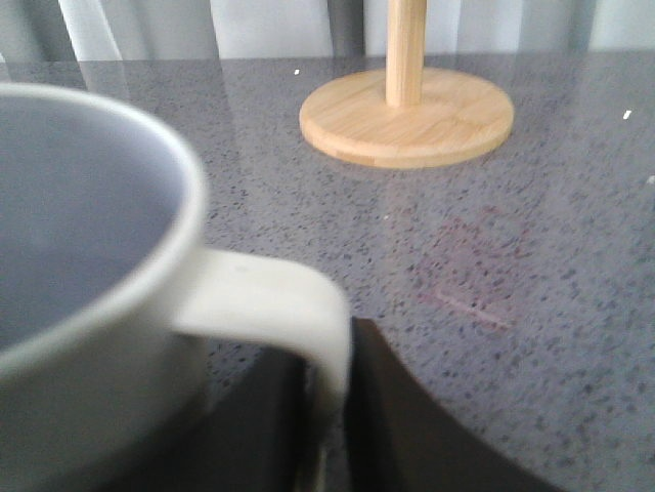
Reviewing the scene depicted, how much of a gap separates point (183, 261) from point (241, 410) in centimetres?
2.4

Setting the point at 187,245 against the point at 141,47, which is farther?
the point at 141,47

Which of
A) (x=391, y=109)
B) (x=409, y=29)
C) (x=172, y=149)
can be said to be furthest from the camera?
(x=391, y=109)

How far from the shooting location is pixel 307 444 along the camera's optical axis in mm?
97

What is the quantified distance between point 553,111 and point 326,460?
0.27 m

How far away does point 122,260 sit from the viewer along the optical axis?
0.13 meters

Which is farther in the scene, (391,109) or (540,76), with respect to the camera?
(540,76)

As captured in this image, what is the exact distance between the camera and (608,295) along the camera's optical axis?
0.615 feet

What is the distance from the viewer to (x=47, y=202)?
121 mm

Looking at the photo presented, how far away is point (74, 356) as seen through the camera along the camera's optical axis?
0.07 meters

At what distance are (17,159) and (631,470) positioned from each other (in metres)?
0.17

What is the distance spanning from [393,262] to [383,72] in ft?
0.65

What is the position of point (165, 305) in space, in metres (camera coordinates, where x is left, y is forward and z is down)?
(0.023, 0.072, 0.010)

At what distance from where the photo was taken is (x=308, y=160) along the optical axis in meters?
0.29

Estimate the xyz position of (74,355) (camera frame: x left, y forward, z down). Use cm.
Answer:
(3.2, 6.5, 1.5)

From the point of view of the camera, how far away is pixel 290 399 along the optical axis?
0.08 meters

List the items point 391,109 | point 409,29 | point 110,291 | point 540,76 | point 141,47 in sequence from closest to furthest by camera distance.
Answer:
point 110,291 → point 409,29 → point 391,109 → point 540,76 → point 141,47

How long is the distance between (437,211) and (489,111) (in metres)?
0.10

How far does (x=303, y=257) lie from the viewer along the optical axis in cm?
21.7

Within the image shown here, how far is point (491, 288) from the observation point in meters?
0.19

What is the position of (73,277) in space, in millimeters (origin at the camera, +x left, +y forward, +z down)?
(68, 138, 12)

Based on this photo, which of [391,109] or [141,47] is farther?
[141,47]

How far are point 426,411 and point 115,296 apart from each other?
0.153 feet
